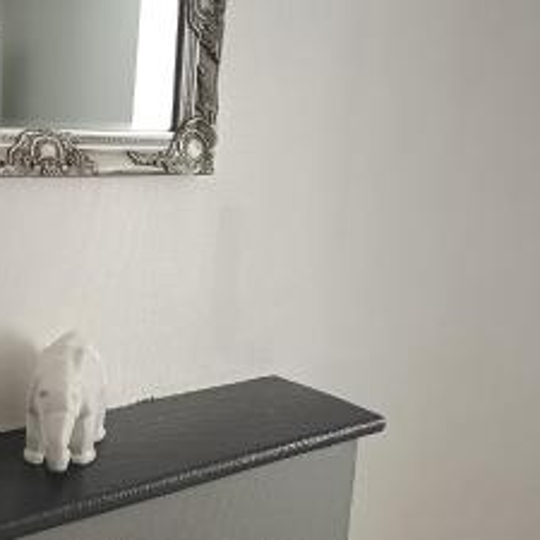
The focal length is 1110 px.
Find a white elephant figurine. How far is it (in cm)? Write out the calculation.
Position in the image: (66, 404)
Edges: (54, 471), (75, 334)
Size in the image = sqrt((75 - 54)^2 + (471 - 334)^2) = 139 px
Real size ≈ 14.0 cm
Depth = focal length * real size / size in the image = 1110 * 14.0 / 139 = 111.8 cm
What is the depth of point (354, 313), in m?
1.530
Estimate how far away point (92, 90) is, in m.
1.200
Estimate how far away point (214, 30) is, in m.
1.252
